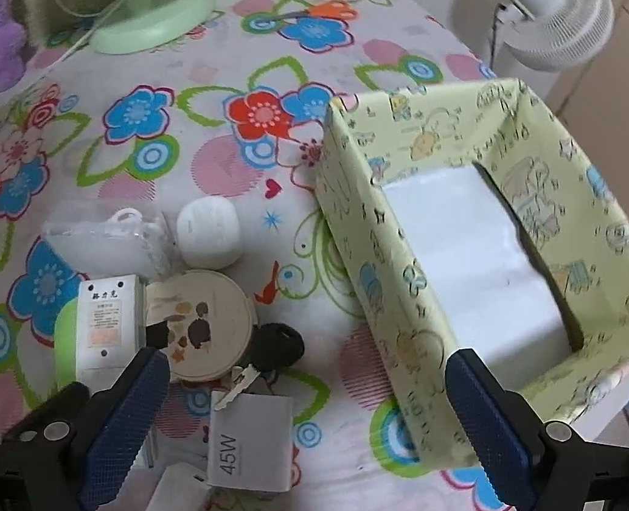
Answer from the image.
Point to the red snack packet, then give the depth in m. not in this picture
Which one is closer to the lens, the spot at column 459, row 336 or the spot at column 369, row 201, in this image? the spot at column 369, row 201
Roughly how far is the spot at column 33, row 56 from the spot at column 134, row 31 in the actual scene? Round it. 0.20 m
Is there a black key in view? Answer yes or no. yes
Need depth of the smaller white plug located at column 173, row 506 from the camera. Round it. 0.16 m
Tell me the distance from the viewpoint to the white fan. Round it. 0.50 m
